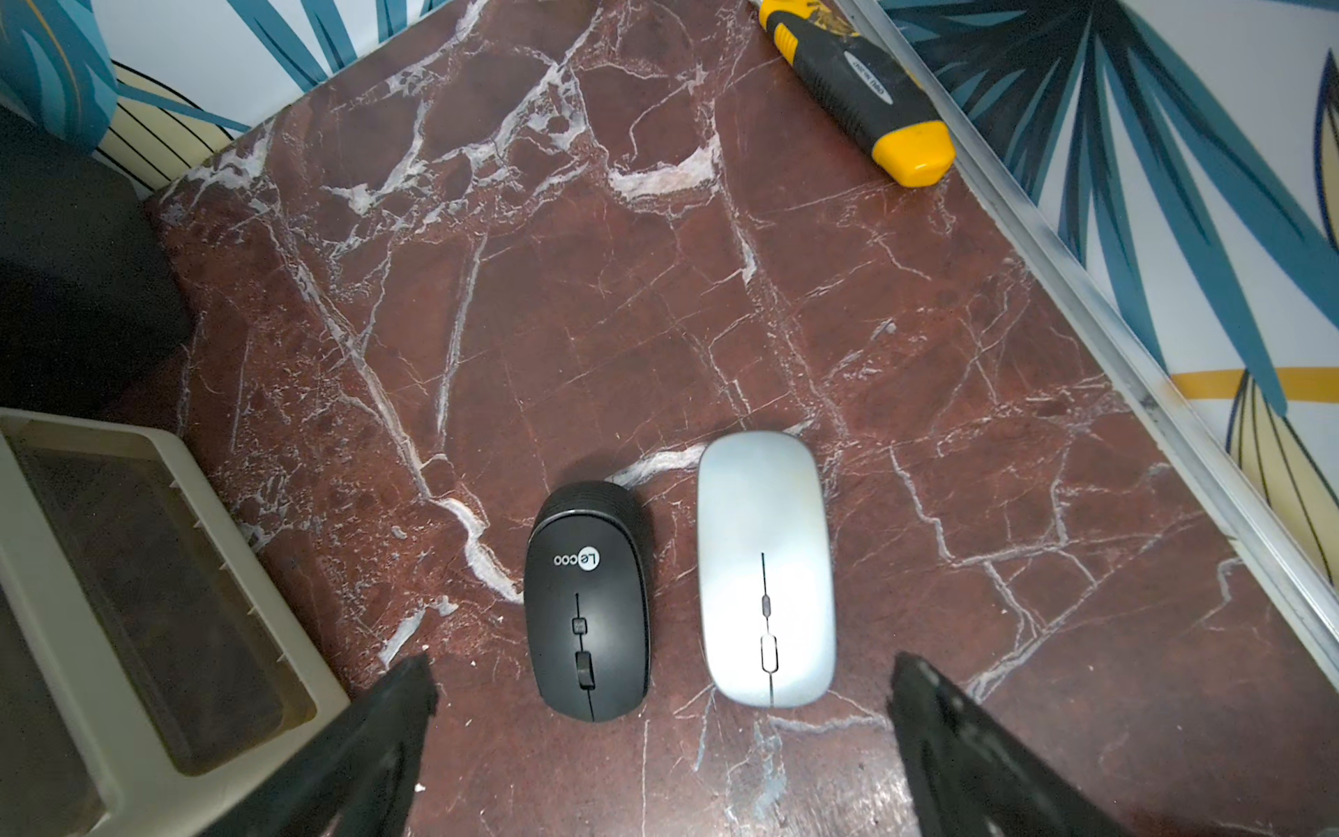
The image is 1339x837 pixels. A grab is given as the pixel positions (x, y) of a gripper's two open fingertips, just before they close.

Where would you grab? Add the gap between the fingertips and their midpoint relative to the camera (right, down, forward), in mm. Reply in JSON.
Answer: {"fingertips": [[520, 592], [677, 595]], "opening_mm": 79, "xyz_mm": [-29, 82, 228]}

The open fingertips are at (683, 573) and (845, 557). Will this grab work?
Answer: Yes

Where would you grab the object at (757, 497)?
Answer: [[677, 561], [851, 559]]

